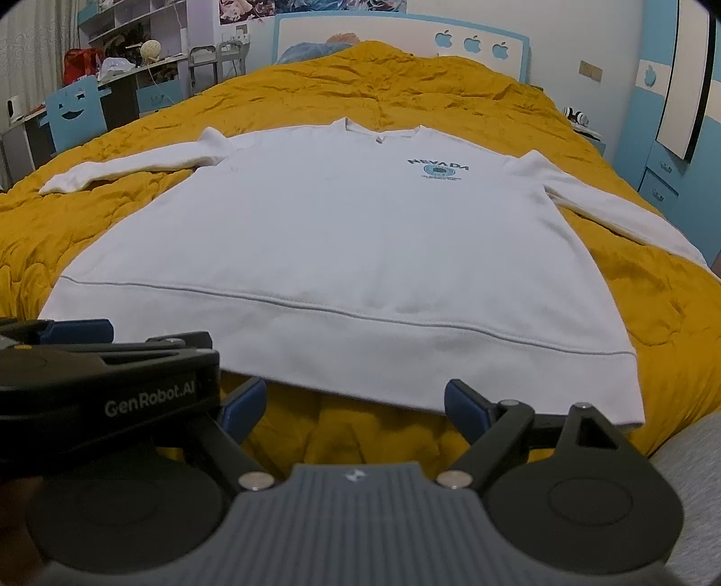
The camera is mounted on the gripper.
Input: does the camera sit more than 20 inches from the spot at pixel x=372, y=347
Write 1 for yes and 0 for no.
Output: 0
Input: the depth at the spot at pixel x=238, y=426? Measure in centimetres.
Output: I'd estimate 10.3 centimetres.
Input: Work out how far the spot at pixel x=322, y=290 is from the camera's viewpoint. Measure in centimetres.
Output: Roughly 20.7 centimetres from the viewpoint.
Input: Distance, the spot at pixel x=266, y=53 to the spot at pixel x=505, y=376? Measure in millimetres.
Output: Around 2308 millimetres, point to point.
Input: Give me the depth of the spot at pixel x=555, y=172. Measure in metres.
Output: Around 0.472 metres.
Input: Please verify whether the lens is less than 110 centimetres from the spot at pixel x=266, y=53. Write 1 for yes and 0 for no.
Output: 0
